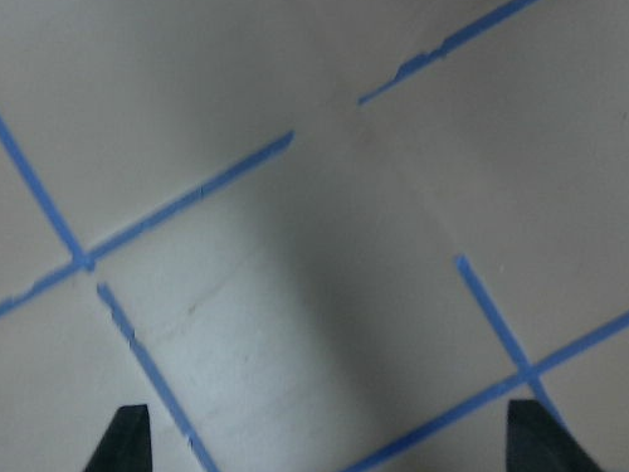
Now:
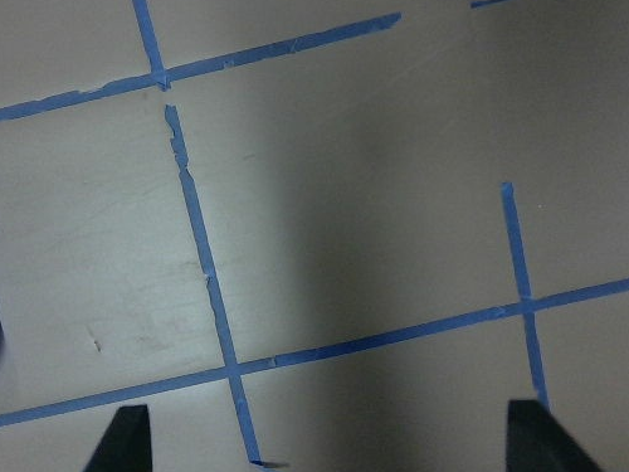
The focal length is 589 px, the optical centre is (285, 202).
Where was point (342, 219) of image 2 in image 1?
[303, 343]
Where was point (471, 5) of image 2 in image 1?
[358, 102]
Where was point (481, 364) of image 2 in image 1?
[497, 449]
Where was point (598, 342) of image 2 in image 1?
[612, 391]
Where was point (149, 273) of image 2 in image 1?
hidden
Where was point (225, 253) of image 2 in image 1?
[198, 412]
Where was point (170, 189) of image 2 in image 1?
[125, 364]
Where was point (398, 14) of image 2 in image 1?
[290, 133]
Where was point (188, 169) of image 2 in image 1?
[136, 338]
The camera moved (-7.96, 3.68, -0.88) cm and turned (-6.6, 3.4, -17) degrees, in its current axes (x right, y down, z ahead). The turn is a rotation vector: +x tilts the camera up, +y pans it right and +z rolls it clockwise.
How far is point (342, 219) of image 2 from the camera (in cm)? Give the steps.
In image 1: (303, 343)
Lens distortion: small
Corrected for the turn = (303, 343) rotated by (6.6, -3.4, 17) degrees = (237, 268)
Shift in x = 237 - 342 = -105 px
Pixels from centre = 237 - 285 = -48 px
Depth = (focal length * move right - pixels from centre * move ahead) / shift = (589 * (-7.96) - (-48) * (-0.88)) / (-105) = (-4688.44 - 42.24) / (-105) = -4730.68 / (-105) = 45.1 cm
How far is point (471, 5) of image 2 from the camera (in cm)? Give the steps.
In image 1: (358, 102)
Lens distortion: small
Corrected for the turn = (358, 102) rotated by (6.6, -3.4, 17) degrees = (361, 54)
Shift in x = 361 - 471 = -110 px
Pixels from centre = 361 - 285 = 76 px
Depth = (focal length * move right - pixels from centre * move ahead) / shift = (589 * (-7.96) - 76 * (-0.88)) / (-110) = (-4688.44 - (-66.88)) / (-110) = -4621.56 / (-110) = 42.0 cm
